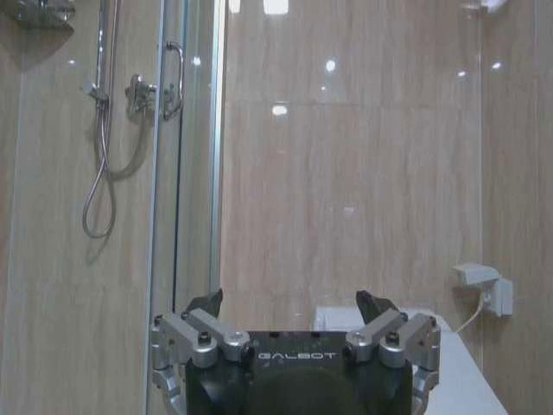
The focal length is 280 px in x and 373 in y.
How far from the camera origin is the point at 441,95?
3.589 ft

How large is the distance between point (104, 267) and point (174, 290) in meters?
0.554

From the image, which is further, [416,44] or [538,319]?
[416,44]

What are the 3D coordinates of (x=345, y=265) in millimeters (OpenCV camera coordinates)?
(246, 147, 1059)

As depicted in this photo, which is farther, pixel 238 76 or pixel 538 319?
pixel 238 76

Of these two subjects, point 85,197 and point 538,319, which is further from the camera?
point 85,197

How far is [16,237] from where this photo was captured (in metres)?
1.063

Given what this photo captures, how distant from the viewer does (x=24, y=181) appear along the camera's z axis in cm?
107.9

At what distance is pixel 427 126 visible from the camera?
3.549 feet

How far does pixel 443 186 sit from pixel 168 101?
3.215 ft

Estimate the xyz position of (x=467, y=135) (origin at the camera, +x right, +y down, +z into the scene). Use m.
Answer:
(0.727, -0.228, 1.078)

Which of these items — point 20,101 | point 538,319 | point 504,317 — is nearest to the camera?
point 538,319

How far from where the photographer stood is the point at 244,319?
105.5 centimetres

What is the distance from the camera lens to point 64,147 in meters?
1.091

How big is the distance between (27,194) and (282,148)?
98.9cm

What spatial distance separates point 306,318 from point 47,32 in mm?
1332

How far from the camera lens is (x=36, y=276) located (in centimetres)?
106.4

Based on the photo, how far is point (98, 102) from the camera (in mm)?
1015

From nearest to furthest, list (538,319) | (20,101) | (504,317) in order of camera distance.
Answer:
(538,319)
(504,317)
(20,101)

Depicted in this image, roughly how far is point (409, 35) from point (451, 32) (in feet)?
0.566

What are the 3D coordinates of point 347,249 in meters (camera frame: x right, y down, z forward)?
(0.256, 0.101, 1.061)

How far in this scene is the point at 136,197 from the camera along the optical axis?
1075 mm

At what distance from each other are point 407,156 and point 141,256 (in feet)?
3.434
